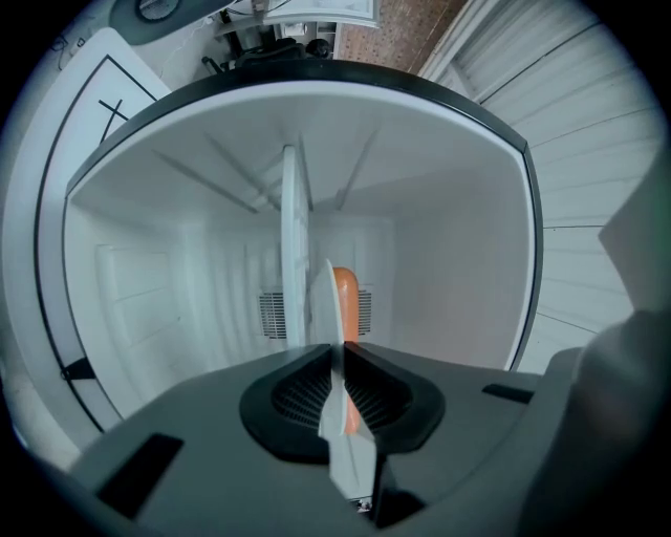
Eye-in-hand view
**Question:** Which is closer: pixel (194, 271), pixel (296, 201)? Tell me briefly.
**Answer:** pixel (296, 201)

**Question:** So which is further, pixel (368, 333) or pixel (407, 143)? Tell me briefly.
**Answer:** The more distant is pixel (368, 333).

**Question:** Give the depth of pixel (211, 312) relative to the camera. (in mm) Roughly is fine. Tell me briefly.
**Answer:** That's 253 mm.

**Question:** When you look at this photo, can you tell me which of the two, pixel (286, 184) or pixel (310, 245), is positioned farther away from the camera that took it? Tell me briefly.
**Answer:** Pixel (310, 245) is deeper.

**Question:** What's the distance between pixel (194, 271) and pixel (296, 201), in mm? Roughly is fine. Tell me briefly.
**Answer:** Roughly 284 mm in a straight line.

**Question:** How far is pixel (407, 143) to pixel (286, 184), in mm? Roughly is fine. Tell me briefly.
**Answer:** Around 85 mm.

